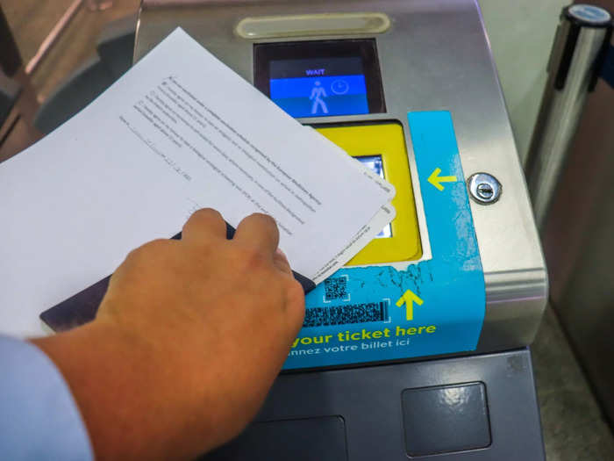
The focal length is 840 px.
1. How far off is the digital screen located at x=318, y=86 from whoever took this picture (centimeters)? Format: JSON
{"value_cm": 80.3}
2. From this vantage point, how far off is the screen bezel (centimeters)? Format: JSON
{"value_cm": 82.0}
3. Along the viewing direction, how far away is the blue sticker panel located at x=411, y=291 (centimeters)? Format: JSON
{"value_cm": 70.9}
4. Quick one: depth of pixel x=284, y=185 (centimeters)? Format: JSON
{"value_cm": 72.4}
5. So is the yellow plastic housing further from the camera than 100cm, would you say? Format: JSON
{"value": false}
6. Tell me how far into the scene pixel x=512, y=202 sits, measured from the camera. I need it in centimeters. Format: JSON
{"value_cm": 75.0}
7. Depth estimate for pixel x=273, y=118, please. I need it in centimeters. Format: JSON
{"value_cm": 76.5}
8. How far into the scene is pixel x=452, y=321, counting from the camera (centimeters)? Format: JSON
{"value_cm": 71.1}
